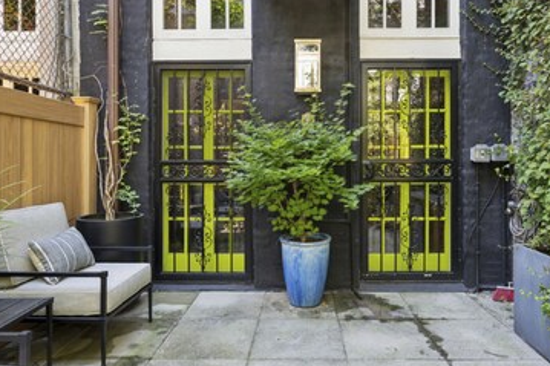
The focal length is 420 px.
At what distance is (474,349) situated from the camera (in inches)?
107

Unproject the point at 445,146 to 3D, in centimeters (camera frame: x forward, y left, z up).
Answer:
(398, -169, 37)

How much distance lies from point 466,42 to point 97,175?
3.78m

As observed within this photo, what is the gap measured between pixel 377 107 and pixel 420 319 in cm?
197

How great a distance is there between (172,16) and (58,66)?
1.16 meters

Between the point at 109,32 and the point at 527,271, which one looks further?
the point at 109,32

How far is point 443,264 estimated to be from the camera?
406 centimetres

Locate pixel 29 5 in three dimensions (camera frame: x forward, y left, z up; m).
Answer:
(3.89, 2.22, 1.63)

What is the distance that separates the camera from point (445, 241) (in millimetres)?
4052

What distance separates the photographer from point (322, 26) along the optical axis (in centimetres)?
393

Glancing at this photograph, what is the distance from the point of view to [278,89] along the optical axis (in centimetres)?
399

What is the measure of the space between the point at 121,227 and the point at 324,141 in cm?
183

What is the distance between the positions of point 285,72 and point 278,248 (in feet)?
5.60

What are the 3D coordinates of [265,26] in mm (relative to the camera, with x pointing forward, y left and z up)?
(3974, 77, 1517)

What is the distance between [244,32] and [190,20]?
57cm

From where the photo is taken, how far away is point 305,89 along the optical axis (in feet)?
12.7

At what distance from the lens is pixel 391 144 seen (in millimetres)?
4013

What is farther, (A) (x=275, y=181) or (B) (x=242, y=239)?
(B) (x=242, y=239)

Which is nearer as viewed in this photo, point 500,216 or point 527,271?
point 527,271

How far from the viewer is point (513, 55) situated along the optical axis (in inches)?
134

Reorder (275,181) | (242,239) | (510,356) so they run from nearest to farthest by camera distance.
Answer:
1. (510,356)
2. (275,181)
3. (242,239)

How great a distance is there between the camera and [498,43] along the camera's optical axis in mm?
3784

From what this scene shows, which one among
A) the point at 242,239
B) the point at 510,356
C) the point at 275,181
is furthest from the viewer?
the point at 242,239
